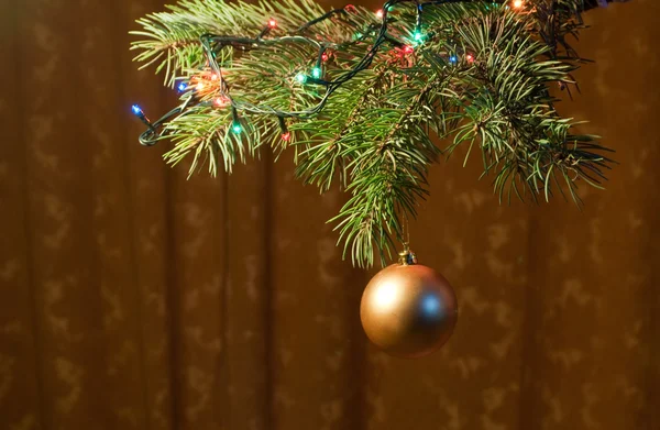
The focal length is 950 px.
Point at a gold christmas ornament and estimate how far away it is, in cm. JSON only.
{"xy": [408, 309], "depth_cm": 57.4}
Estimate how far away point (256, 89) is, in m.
0.534
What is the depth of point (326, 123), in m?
0.515
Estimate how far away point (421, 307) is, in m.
0.575
